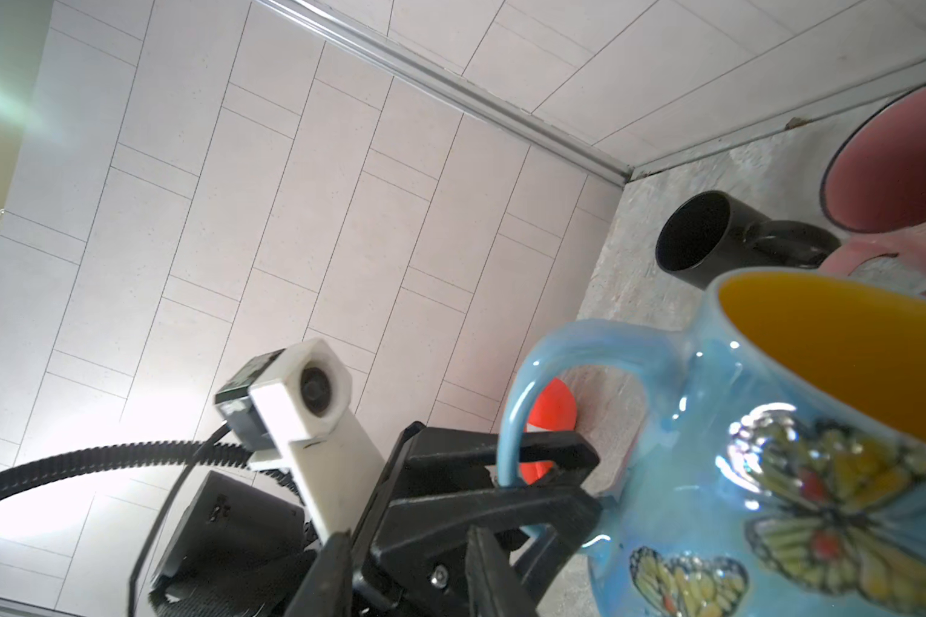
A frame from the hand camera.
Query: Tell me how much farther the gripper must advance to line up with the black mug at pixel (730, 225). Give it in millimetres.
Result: About 297 mm
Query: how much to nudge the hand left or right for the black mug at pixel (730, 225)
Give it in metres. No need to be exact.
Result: Right by 0.28 m
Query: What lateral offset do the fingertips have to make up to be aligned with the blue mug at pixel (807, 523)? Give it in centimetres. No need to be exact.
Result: Right by 8 cm
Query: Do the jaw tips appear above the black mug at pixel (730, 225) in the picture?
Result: No
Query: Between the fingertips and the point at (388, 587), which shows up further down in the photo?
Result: The point at (388, 587)
